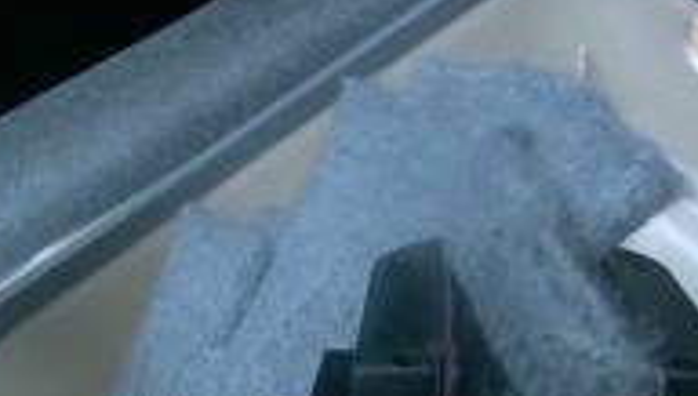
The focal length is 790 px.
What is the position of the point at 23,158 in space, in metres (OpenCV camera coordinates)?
(-0.515, -0.060, 1.335)

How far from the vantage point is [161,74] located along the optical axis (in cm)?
136.7

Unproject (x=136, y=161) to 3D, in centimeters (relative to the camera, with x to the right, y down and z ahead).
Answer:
(-32.0, -5.2, 125.8)

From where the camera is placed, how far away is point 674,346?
0.07m

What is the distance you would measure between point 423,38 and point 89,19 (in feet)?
3.85

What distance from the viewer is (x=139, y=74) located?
1.38 meters

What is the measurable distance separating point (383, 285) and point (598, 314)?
1.03 inches

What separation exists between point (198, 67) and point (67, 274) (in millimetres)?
1147

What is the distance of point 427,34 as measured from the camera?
0.875 feet

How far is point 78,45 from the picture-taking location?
1.35 metres

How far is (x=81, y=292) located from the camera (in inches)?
9.80

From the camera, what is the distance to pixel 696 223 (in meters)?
0.28

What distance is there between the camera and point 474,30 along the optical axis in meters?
0.28

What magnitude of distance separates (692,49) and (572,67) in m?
0.05

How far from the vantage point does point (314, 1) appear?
138.1 centimetres

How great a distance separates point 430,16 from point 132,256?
0.12 metres

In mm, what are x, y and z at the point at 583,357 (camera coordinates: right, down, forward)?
(24, 16, 78)
